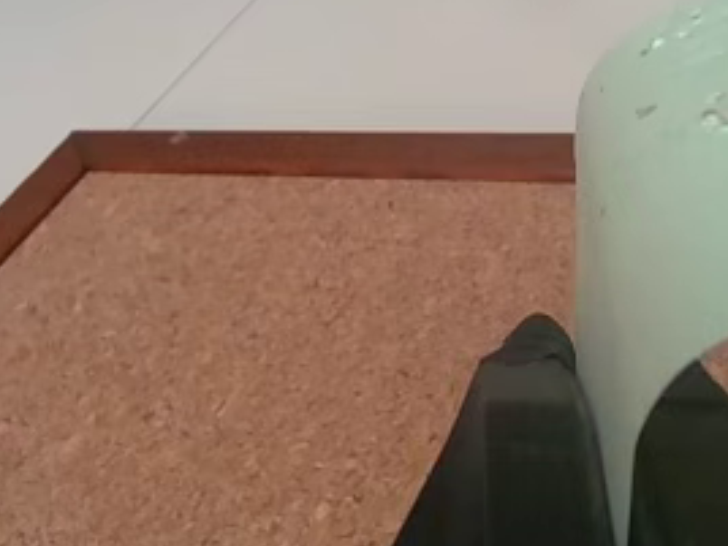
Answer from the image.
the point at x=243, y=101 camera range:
35.6 cm
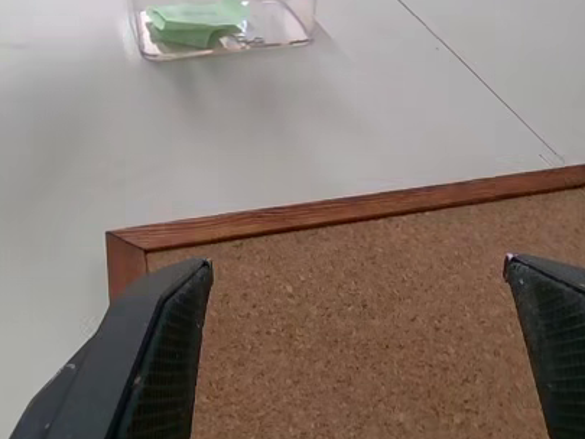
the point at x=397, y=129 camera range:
39.1 cm
